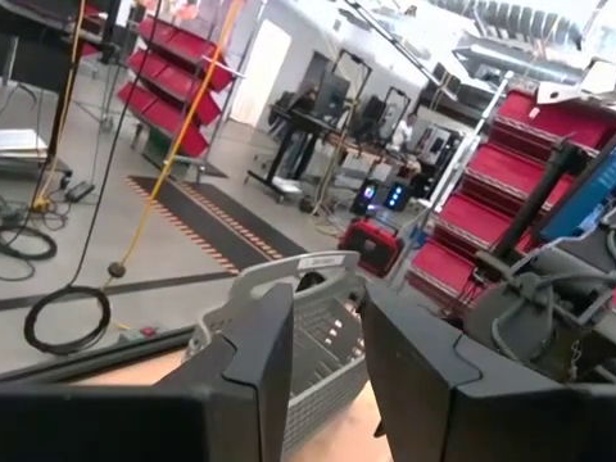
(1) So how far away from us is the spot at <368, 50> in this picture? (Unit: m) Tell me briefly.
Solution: 4.80 meters from the camera.
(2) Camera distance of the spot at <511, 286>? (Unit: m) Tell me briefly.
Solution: Depth: 0.36 meters.
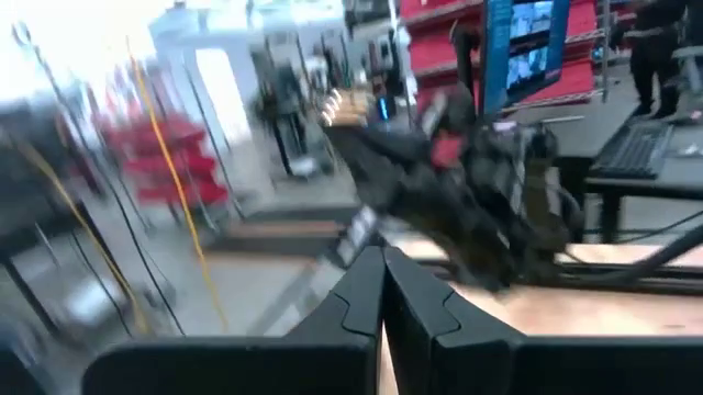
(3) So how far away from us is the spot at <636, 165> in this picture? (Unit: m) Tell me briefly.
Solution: 0.93 meters from the camera.
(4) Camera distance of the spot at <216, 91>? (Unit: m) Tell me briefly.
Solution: Depth: 3.98 meters.
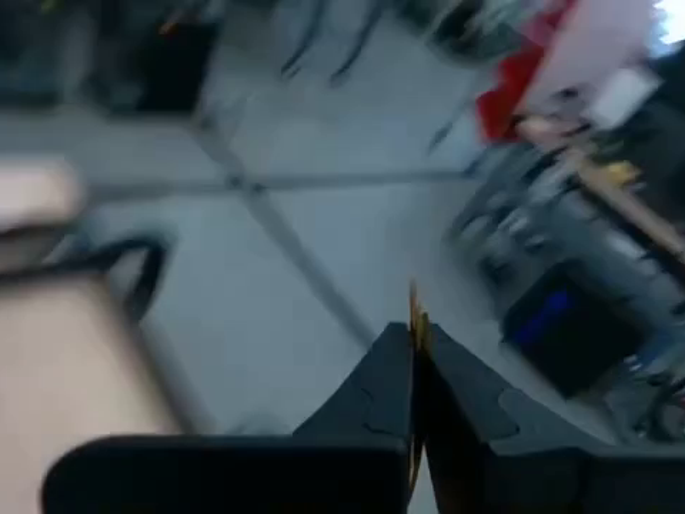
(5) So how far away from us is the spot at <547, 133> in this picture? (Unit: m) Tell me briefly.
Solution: 2.18 meters from the camera.
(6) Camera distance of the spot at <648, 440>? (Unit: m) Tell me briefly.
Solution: Depth: 2.20 meters.
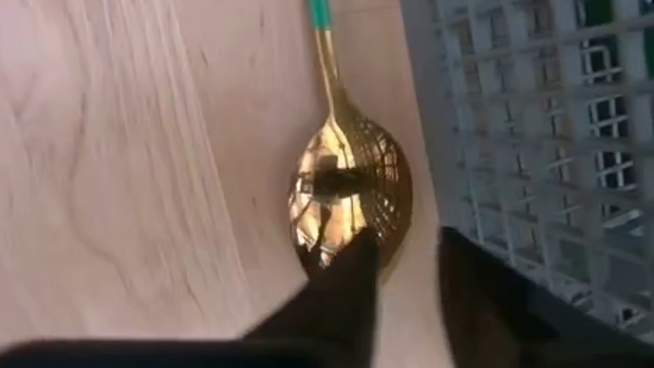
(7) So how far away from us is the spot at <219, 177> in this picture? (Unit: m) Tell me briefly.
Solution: 0.14 meters from the camera.
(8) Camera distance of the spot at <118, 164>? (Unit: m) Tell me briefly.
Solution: Depth: 0.14 meters.
